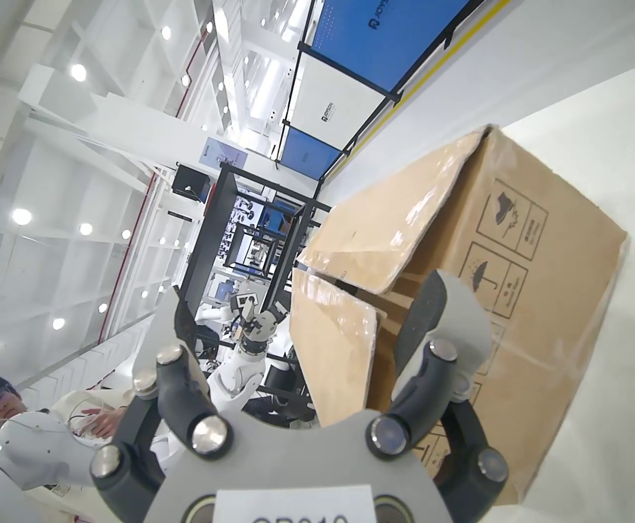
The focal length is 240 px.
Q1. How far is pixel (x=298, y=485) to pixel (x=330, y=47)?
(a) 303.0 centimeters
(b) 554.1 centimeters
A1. a

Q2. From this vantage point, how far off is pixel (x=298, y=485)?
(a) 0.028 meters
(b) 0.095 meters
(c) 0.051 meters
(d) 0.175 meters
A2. c

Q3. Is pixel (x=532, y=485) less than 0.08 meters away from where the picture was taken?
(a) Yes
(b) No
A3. b

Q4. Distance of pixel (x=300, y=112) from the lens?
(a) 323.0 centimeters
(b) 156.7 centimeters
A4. a

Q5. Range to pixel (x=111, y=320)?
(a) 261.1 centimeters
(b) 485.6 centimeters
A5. b

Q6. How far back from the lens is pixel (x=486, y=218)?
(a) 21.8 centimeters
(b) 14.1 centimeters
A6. b

